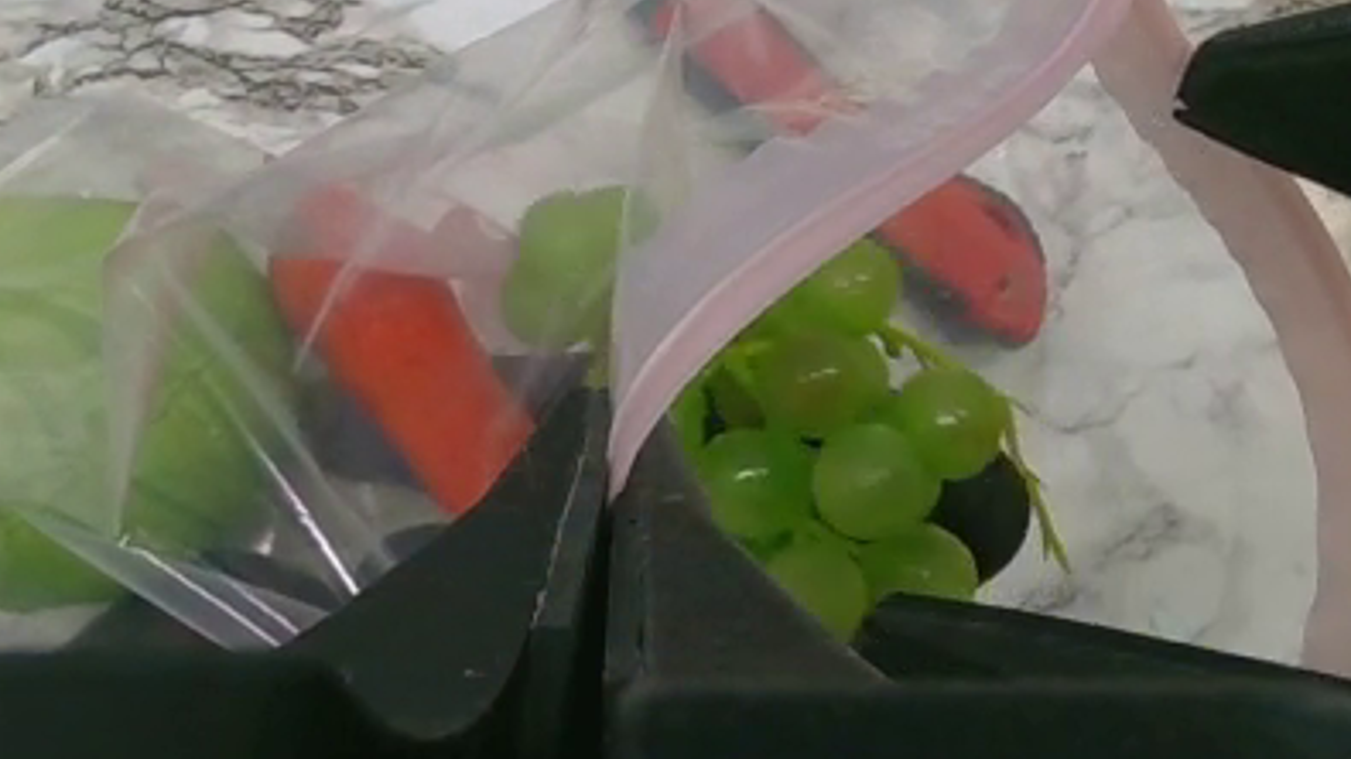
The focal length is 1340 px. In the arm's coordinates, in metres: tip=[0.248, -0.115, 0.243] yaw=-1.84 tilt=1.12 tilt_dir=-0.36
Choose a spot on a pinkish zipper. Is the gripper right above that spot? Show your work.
Pinkish zipper: pixel (863, 176)
Going straight down, the gripper lands at: (508, 539)
Gap right in the image: about 0.024 m
Gap up in the image: about 0.025 m
Image right, in the arm's axes = (cos(yaw), sin(yaw)) = (cos(-1.84), sin(-1.84)) = (-0.266, -0.964)
Image up, in the arm's axes = (-sin(yaw), cos(yaw)) = (0.964, -0.266)
Move = gap right * image right + gap up * image up = 0.024 * (-0.266, -0.964) + 0.025 * (0.964, -0.266) = (0.018, -0.030) m
New position = tip + move = (0.248, -0.115) + (0.018, -0.030) = (0.266, -0.145) m
Distance to move = sqrt(0.018^2 + (-0.030)^2) = 0.035 m
Lined up (within 0.02 m)? 0.035 >= 0.02, so no
